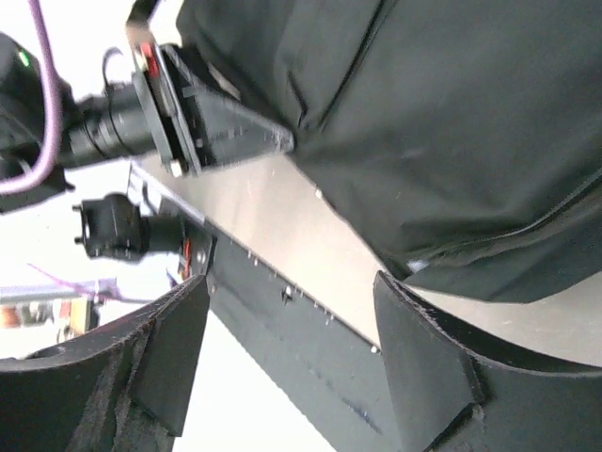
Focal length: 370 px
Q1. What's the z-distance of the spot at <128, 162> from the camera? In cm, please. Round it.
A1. 80 centimeters

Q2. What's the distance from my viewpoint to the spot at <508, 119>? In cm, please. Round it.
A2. 18 centimeters

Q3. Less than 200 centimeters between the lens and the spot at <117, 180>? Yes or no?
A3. yes

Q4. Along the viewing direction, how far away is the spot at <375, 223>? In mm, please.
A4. 245 millimeters

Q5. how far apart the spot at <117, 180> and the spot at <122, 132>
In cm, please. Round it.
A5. 57 centimeters

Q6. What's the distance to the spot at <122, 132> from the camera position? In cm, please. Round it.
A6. 29 centimeters

